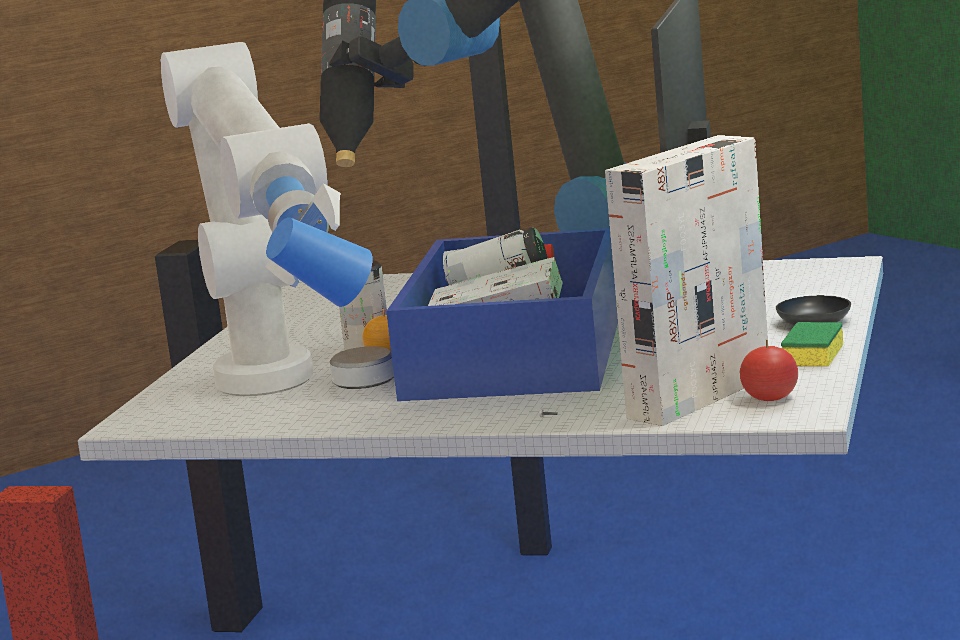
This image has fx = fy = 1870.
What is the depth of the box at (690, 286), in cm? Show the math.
Real size ≈ 31.1 cm
Edges: (679, 147), (701, 407)
Apparent size = √((701 - 679)² + (407 - 147)²) = 261 px
Distance = focal length · real size / apparent size = 1870 · 31.1 / 261 = 222.8 cm
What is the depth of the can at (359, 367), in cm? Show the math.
Real size ≈ 8.0 cm
Edges: (331, 371), (392, 364)
Apparent size = √((392 - 331)² + (371 - 364)²) = 61 px
Distance = focal length · real size / apparent size = 1870 · 8.0 / 61 = 245.2 cm
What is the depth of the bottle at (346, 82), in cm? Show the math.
Real size ≈ 8.4 cm
Edges: (321, 82), (373, 83)
Apparent size = √((373 - 321)² + (83 - 82)²) = 52 px
Distance = focal length · real size / apparent size = 1870 · 8.4 / 52 = 302.1 cm
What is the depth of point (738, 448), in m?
2.15
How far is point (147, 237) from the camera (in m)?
5.08
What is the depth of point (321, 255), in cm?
205.4
